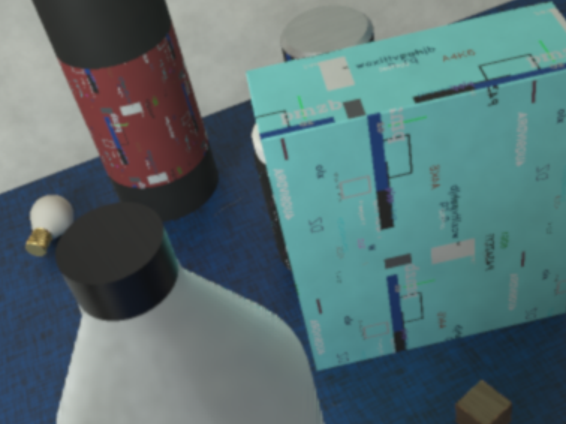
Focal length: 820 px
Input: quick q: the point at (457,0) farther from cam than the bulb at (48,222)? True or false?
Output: true
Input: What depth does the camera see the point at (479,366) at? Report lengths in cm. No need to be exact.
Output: 53 cm
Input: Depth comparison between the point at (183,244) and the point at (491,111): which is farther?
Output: the point at (183,244)
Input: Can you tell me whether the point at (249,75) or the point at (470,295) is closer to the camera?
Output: the point at (249,75)
